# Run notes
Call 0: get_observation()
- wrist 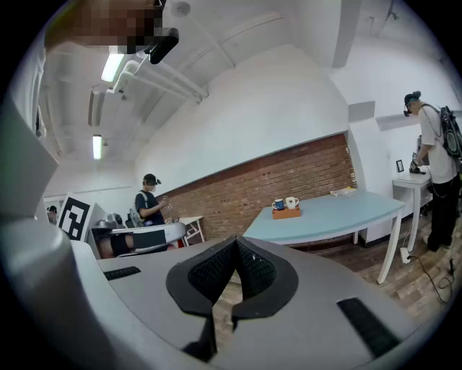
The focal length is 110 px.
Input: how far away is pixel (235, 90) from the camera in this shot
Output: 1.32 meters.
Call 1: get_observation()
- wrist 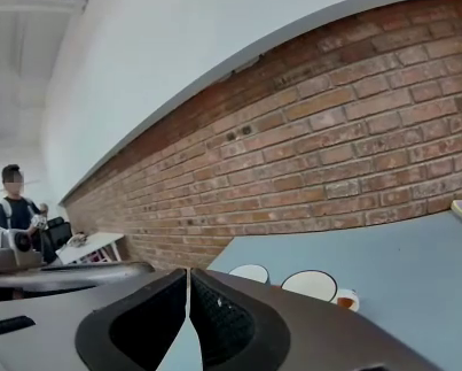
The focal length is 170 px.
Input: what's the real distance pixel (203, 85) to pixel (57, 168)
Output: 2.73 meters.
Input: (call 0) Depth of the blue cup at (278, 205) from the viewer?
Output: 0.90 meters.
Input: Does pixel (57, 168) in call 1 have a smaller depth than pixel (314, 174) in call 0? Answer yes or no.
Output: No.
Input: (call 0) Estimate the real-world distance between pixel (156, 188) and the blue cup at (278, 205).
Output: 2.88 meters.
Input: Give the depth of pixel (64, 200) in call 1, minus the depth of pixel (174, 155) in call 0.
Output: 0.31 meters.
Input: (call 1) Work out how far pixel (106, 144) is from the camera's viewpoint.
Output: 0.91 meters.
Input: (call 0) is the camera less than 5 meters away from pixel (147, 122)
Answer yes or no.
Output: Yes.
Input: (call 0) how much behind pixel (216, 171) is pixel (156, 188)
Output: 0.90 meters.
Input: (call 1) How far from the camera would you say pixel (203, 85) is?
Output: 0.61 meters.
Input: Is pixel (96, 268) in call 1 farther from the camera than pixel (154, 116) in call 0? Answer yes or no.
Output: No.
